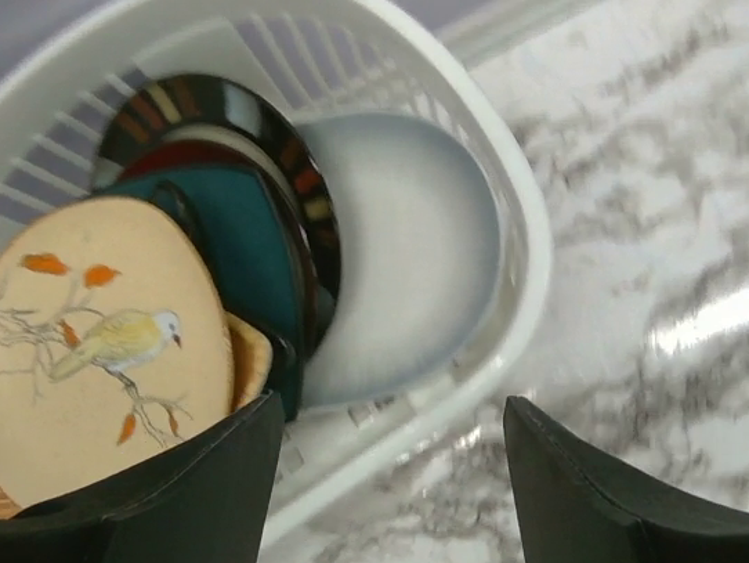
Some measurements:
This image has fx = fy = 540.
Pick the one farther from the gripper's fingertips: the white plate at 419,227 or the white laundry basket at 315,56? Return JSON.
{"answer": "white laundry basket"}
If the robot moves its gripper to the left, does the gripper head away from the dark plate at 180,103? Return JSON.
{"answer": false}
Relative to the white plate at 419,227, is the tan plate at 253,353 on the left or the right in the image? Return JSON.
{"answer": "left"}
